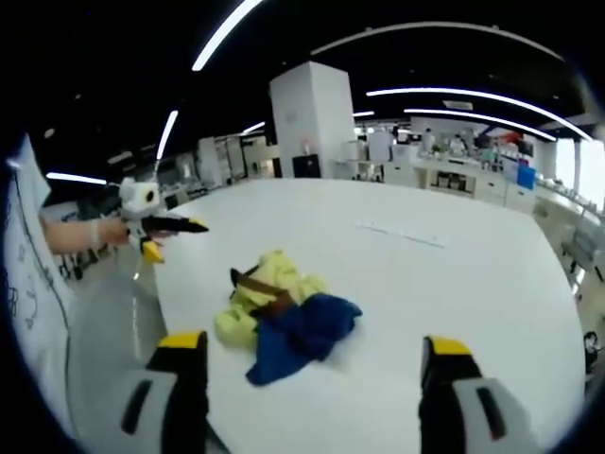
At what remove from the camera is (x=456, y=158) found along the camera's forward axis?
11.933ft

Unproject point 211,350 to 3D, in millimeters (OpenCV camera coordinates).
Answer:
(-161, 173, 254)

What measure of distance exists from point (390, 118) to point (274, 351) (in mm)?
6697

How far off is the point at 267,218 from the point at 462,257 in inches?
26.15

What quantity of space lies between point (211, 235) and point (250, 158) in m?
5.649

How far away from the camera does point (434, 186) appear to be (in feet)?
12.153

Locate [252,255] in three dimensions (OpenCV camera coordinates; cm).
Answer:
(-15.4, 3.5, 50.1)

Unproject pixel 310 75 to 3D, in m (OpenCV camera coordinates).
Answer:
(-0.022, -2.495, 2.185)

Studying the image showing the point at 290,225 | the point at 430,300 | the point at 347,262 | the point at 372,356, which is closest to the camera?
the point at 372,356

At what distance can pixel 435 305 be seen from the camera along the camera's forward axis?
27.1 centimetres

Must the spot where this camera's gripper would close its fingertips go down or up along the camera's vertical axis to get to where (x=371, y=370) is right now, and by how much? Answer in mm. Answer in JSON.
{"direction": "down", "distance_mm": 103}

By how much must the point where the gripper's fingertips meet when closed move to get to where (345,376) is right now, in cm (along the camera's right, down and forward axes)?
(3.0, 10.9, 7.3)

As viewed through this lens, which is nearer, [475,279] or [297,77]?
[475,279]

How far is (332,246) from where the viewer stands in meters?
0.505

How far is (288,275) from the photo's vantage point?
32.4cm

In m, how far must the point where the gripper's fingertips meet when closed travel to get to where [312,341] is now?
0.133

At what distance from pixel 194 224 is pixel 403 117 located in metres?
6.766

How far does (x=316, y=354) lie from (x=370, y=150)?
2588mm

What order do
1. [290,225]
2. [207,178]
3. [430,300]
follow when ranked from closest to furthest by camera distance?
[430,300], [290,225], [207,178]

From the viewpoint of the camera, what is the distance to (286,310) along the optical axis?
256mm

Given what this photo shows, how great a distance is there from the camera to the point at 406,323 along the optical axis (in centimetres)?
25.7

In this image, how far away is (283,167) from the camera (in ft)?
11.134

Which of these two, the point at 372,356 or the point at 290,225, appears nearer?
the point at 372,356

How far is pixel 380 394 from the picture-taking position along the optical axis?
0.168m

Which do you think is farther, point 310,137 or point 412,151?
point 310,137

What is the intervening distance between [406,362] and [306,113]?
10.448ft

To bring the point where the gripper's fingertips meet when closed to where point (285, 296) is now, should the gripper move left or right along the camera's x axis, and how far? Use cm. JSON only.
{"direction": "left", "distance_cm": 4.9}
